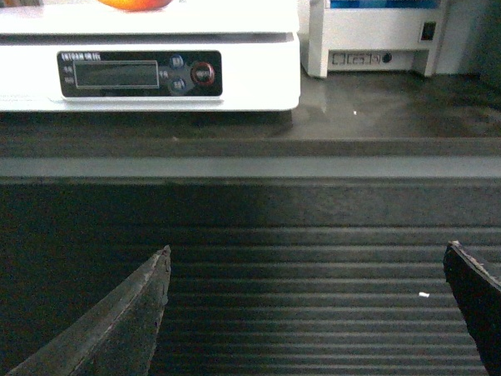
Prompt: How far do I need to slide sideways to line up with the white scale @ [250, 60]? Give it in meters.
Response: 0.030 to the left

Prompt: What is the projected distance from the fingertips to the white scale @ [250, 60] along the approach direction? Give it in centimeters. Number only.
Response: 20.8

